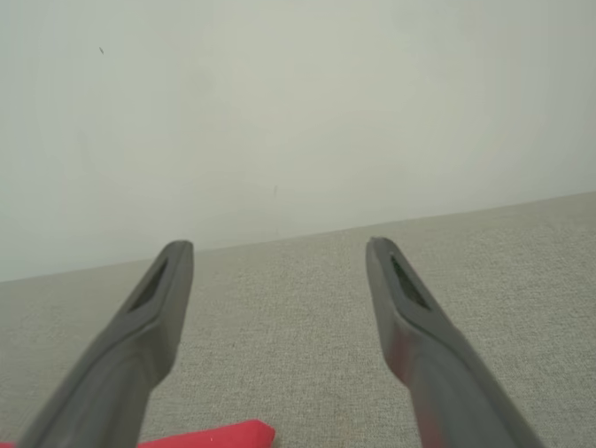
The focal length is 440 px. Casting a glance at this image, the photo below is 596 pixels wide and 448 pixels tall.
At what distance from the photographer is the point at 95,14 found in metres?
0.581

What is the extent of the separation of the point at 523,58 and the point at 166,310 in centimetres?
57.5

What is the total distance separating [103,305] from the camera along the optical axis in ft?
1.363

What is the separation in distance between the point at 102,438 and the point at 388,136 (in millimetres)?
566

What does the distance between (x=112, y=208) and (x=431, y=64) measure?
520mm

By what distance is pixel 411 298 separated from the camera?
3.62 inches

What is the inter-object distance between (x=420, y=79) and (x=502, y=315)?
364 millimetres

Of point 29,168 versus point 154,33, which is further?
point 29,168

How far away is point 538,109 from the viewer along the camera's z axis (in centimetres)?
54.7

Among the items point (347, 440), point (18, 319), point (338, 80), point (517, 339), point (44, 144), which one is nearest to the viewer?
point (347, 440)

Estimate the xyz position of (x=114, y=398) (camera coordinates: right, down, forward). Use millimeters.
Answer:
(-29, 28, 68)

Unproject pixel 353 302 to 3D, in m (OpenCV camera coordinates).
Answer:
(0.043, 0.060, 0.329)

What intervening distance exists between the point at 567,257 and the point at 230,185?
0.453 metres

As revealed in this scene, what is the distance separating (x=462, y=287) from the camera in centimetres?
31.9

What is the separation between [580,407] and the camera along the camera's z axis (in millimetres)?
214

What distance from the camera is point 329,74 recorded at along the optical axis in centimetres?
56.7

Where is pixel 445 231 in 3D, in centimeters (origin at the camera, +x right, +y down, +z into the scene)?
(13.8, 0.7, 40.6)

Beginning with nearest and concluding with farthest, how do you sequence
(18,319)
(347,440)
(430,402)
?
(430,402) < (347,440) < (18,319)

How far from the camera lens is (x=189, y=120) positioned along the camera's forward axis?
24.37 inches

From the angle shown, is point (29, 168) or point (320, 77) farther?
point (29, 168)

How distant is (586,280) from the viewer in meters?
0.299

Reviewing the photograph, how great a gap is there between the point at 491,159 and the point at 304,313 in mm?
387

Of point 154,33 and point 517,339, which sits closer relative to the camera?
point 517,339
